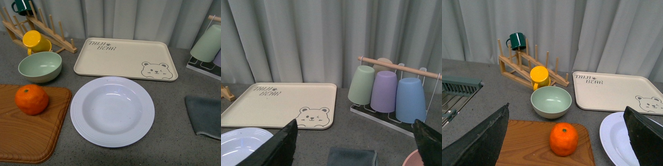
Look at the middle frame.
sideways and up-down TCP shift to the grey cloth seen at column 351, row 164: right 20 millimeters, then down 267 millimeters
